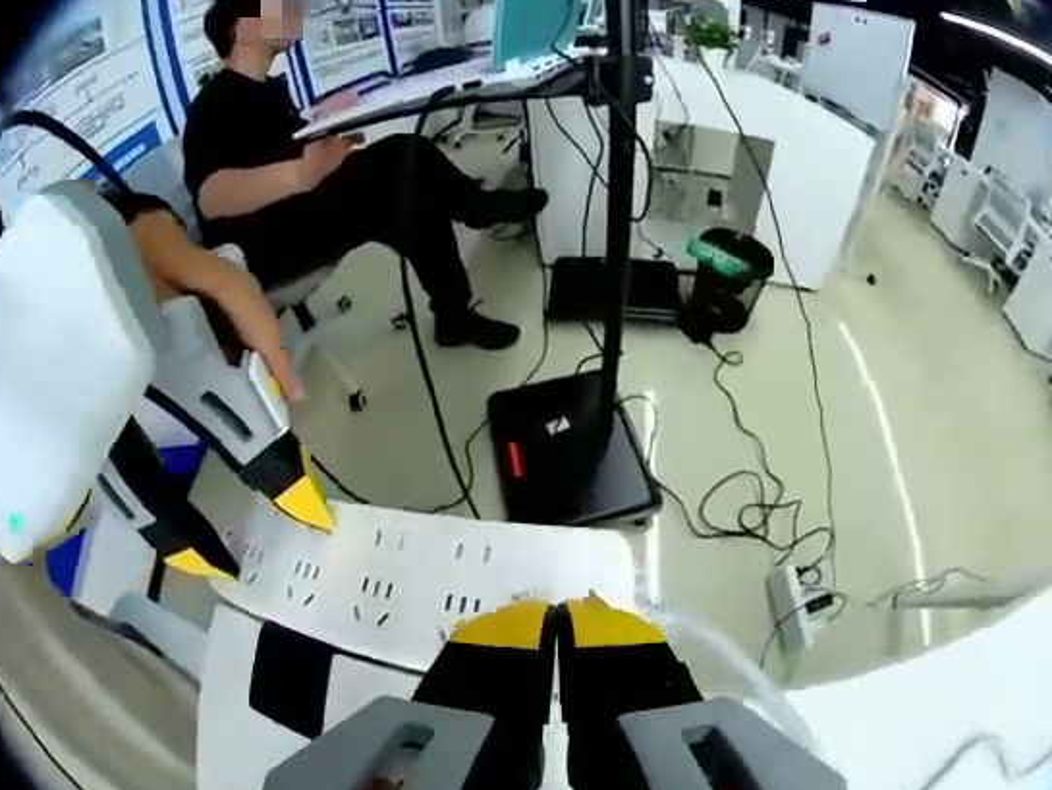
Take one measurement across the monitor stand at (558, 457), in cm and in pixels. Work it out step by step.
Actual span ≈ 34.9 cm
Edge pixels: (499, 470), (637, 442)
Span in the image = √((637 − 499)² + (470 − 442)²) = 141 px
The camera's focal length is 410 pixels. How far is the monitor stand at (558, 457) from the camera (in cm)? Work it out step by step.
Distance from the camera = focal length × actual span / span in the image = 410 × 34.9 / 141 = 101.5 cm
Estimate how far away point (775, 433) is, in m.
1.080
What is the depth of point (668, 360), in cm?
125.7
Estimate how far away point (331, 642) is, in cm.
14.6
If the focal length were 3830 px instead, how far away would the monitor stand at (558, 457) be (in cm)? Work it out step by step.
Distance from the camera = focal length × actual span / span in the image = 3830 × 34.9 / 141 = 948.0 cm
